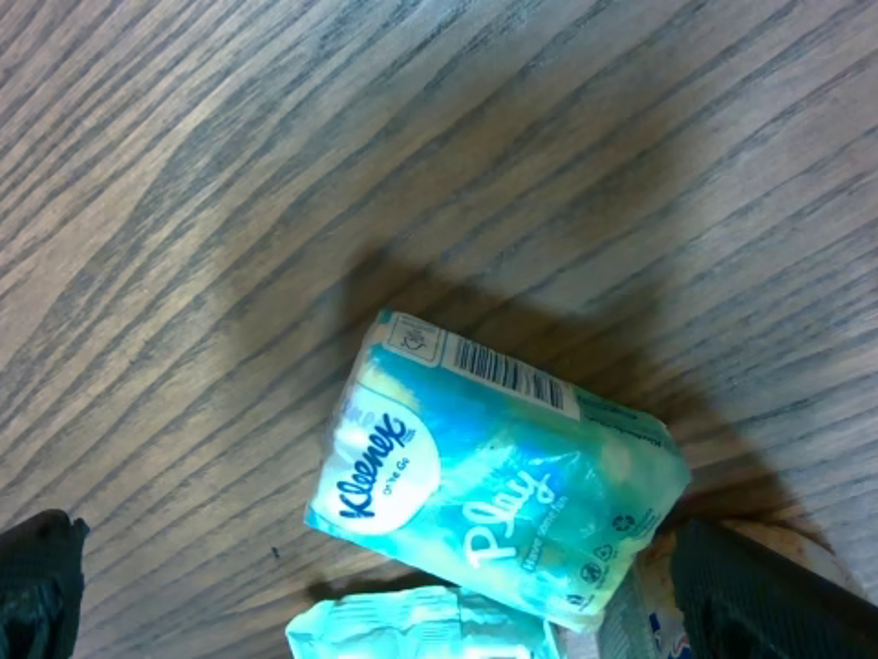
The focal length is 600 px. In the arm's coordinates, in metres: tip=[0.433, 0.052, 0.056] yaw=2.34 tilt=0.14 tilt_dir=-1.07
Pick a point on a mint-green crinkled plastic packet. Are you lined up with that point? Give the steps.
Mint-green crinkled plastic packet: at (500, 478)
Going straight down, the gripper lands at: (409, 449)
Error right in the picture ≈ 0.018 m
Error up in the picture ≈ -0.005 m
Picture right, in the arm's axes = (cos(yaw), sin(yaw)) = (cos(2.34), sin(2.34)) = (-0.696, 0.718)
Picture up, in the arm's axes = (-sin(yaw), cos(yaw)) = (-0.718, -0.696)
Move = error right × picture right + error up × picture up = 0.018 × (-0.696, 0.718) + (-0.005) × (-0.718, -0.696) = (-0.009, 0.016) m
New position = tip + move = (0.433, 0.052) + (-0.009, 0.016) = (0.424, 0.068) m
Distance to move = √((-0.009)² + 0.016²) = 0.018 m
Lined up (within 0.02 m)? 0.018 < 0.02, so yes
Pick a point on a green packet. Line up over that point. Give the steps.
Green packet: at (436, 621)
Going straight down, the gripper lands at: (409, 449)
Error right in the picture ≈ 0.006 m
Error up in the picture ≈ -0.085 m
Picture right, in the arm's axes = (cos(yaw), sin(yaw)) = (cos(2.34), sin(2.34)) = (-0.696, 0.718)
Picture up, in the arm's axes = (-sin(yaw), cos(yaw)) = (-0.718, -0.696)
Move = error right × picture right + error up × picture up = 0.006 × (-0.696, 0.718) + (-0.085) × (-0.718, -0.696) = (0.057, 0.063) m
New position = tip + move = (0.433, 0.052) + (0.057, 0.063) = (0.490, 0.115) m
Distance to move = √(0.057² + 0.063²) = 0.085 m
Already lined up (within 0.02 m)? 0.085 ≥ 0.02, so no
